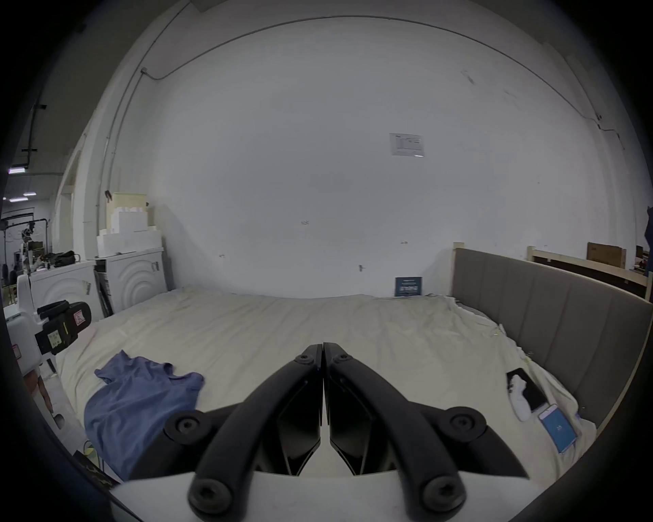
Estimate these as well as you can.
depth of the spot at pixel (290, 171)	113.2 cm
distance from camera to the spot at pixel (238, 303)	102.6 cm
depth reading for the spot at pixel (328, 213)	114.7 cm
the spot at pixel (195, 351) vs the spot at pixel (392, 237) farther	The spot at pixel (392, 237)
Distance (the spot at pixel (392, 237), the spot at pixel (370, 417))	115.3 cm
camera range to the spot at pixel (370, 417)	5.4 cm
